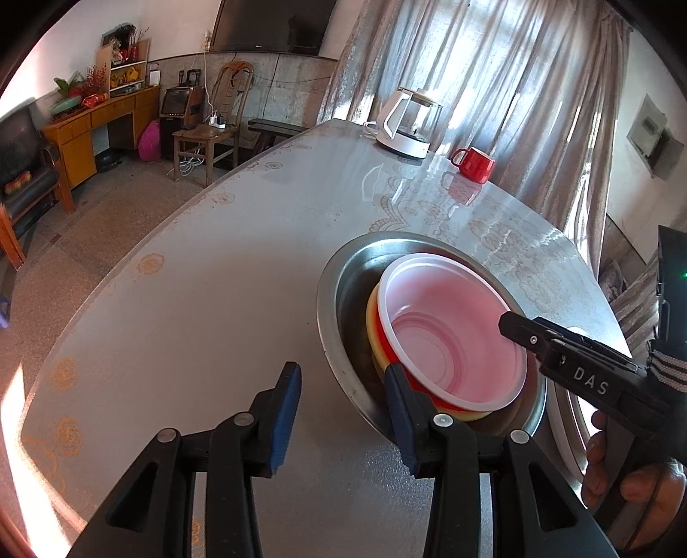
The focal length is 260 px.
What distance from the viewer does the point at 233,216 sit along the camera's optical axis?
0.807 ft

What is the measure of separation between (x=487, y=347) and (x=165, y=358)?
8.85 inches

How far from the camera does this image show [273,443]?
0.068m

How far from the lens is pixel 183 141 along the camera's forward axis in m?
1.470

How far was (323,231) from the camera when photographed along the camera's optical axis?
26.6 centimetres

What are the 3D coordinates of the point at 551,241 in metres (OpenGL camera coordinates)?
(0.604, 0.169, -0.566)

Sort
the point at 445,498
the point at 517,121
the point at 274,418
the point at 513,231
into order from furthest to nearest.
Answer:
the point at 517,121 > the point at 513,231 > the point at 274,418 > the point at 445,498

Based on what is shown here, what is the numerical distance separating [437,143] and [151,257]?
6.017 ft

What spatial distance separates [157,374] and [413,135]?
655mm

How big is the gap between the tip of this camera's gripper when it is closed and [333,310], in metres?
0.030

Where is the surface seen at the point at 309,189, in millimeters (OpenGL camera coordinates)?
(-42, 143, -319)

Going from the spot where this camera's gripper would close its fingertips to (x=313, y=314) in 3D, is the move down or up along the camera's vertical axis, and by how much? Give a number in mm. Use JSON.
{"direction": "up", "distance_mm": 24}

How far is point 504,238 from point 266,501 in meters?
0.518

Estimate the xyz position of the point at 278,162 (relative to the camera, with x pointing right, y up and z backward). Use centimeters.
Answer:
(-9.7, 21.2, -35.8)

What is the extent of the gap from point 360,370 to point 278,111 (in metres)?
2.182

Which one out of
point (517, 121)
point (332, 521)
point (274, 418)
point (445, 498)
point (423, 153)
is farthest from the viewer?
point (517, 121)

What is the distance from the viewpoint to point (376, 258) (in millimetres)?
183

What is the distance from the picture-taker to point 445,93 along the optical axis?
4.018 feet

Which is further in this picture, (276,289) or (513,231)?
(513,231)

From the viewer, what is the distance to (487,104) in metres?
1.178

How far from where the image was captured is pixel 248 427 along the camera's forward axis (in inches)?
2.79

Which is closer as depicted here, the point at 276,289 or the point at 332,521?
the point at 332,521

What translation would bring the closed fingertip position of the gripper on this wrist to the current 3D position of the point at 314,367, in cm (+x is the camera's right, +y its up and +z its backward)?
(-1.8, -0.9, -3.9)

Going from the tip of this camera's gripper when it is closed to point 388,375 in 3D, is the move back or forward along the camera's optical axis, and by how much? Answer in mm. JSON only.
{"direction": "back", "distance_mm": 23}

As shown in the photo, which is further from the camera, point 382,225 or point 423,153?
point 423,153

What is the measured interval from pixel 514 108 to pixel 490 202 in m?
1.396

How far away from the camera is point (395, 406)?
9.3 cm
